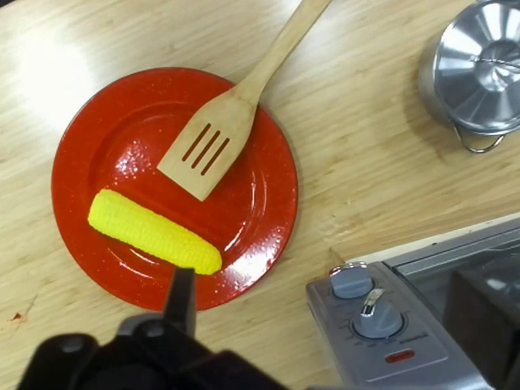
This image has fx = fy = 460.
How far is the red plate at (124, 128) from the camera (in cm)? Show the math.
True size ≈ 25.2 cm
Edge pixels: (78, 112), (268, 269)
Size in pixels = √((268 - 78)² + (269 - 112)²) = 246 px
Distance = focal length · true size / size in pixels = 460 · 25.2 / 246 = 47.1 cm
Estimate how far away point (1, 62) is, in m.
0.472
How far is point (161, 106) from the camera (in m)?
0.471
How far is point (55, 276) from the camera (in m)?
0.519
